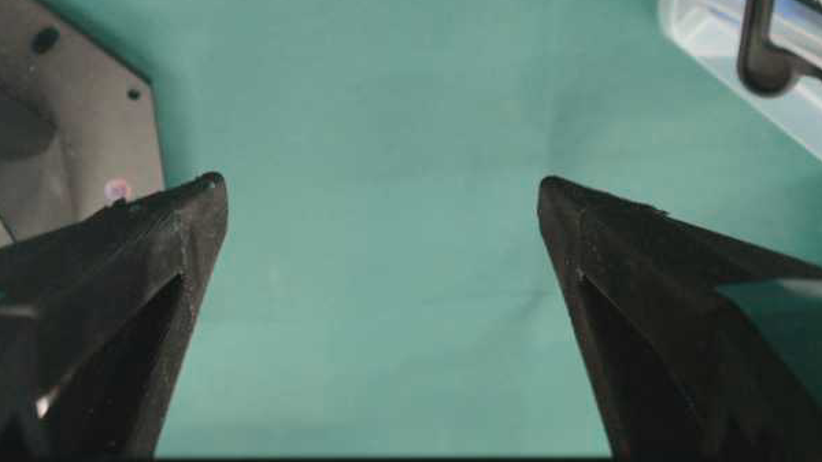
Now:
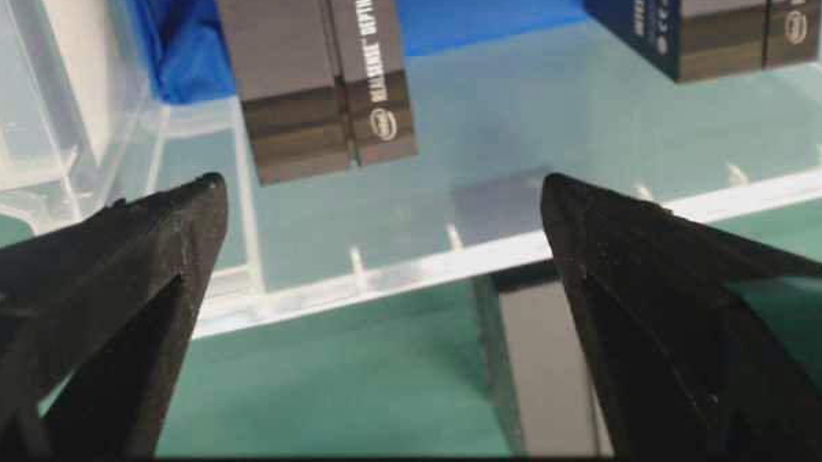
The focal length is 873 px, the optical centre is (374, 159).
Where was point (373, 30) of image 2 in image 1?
out of view
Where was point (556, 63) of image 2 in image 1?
out of view
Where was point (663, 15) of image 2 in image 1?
out of view
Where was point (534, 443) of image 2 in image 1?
out of view
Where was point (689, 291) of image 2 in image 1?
on the gripper
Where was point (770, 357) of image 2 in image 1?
on the gripper
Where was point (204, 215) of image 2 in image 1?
on the gripper
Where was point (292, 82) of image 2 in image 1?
out of view
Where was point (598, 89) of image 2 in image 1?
out of view
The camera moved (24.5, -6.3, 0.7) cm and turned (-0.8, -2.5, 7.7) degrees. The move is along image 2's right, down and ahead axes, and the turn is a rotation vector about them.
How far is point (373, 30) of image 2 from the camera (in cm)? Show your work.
Match in image 1: out of view, so can't triangulate
Depth by eye ≈ 27.3 cm
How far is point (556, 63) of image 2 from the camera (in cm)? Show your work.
Match in image 1: out of view, so can't triangulate
Depth by eye ≈ 35.3 cm
